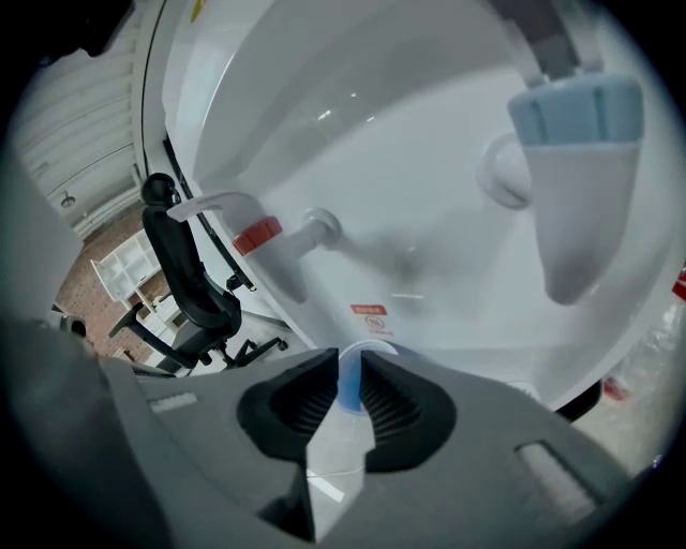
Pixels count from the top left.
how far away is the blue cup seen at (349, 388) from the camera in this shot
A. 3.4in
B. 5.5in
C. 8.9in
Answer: B.
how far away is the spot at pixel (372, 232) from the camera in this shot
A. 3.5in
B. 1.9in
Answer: A.
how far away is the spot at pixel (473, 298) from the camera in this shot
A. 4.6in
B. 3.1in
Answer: B.
